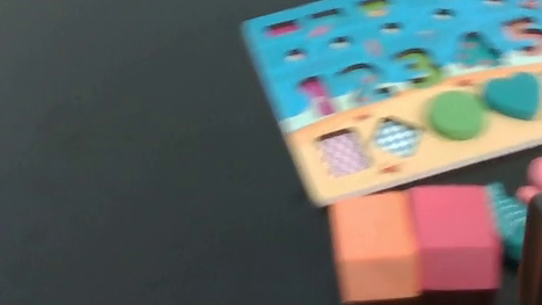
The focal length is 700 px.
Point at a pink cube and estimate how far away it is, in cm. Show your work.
Pixel: (459, 238)
Edges: (451, 186), (465, 289)
Span in pixels = sqrt((465 - 451)^2 + (289 - 186)^2) = 104 px
Actual span: about 4.8 cm
Depth = focal length * actual span / span in pixels = 700 * 4.8 / 104 = 32.3 cm
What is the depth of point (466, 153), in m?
0.398
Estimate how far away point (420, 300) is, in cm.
33.3
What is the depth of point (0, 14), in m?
0.557
